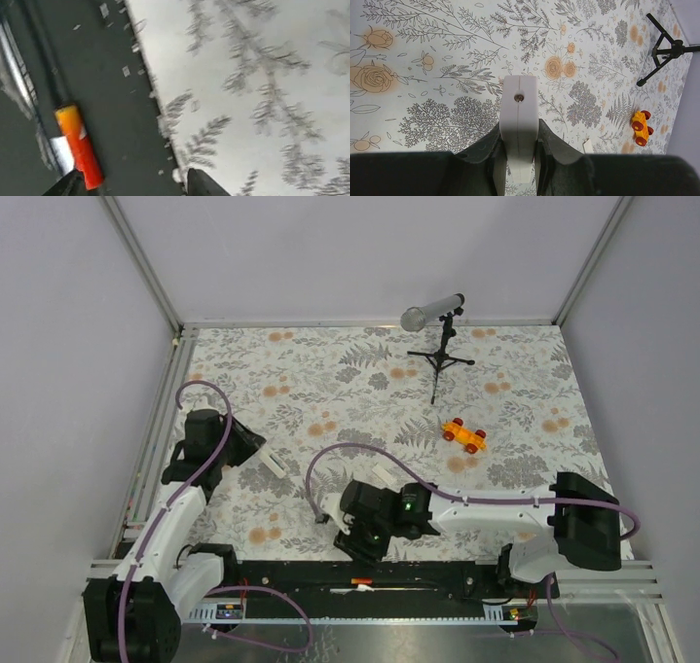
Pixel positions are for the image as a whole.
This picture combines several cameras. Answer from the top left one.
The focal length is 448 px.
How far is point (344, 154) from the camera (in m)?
0.190
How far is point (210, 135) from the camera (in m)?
0.204
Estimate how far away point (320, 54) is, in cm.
17.9
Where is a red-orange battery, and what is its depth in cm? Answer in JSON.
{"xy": [79, 145], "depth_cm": 21.7}
